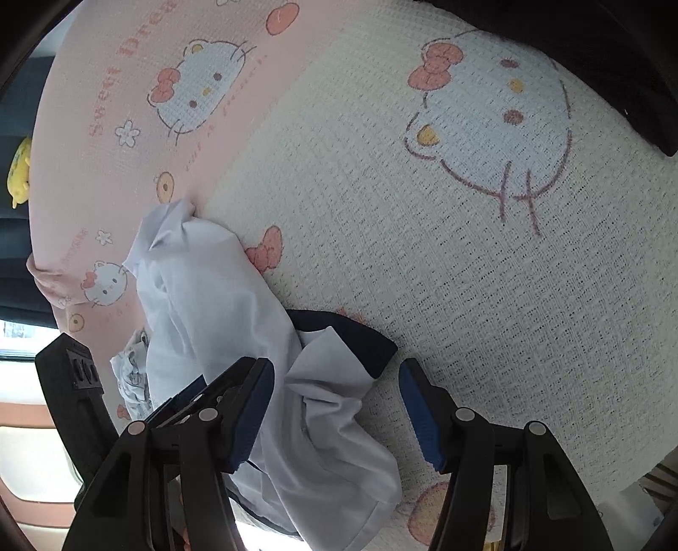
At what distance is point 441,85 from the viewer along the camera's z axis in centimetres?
10.6

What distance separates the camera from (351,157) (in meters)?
0.14

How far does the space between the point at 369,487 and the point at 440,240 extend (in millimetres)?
133

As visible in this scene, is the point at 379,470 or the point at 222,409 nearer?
the point at 222,409

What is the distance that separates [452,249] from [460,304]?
0.03 m

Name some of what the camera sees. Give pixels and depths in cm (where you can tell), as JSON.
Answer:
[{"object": "sleeve", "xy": [339, 360], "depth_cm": 12.6}, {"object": "yellow toy", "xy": [19, 170]}]

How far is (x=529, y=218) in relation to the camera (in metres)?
0.08

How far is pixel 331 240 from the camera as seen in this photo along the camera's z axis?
0.15m

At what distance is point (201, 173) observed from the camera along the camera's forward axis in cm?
29.8

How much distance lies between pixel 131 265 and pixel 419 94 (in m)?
0.40

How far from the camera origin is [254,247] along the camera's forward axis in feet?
0.66

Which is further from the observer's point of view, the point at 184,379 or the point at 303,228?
the point at 184,379

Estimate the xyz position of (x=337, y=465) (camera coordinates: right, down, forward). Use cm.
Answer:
(-0.1, 9.5, 12.3)

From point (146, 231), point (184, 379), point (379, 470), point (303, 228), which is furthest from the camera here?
point (146, 231)

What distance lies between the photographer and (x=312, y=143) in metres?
0.17

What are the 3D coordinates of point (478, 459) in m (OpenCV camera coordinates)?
(0.038, 0.045, 0.053)

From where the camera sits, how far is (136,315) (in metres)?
0.56

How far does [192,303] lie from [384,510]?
0.20 m
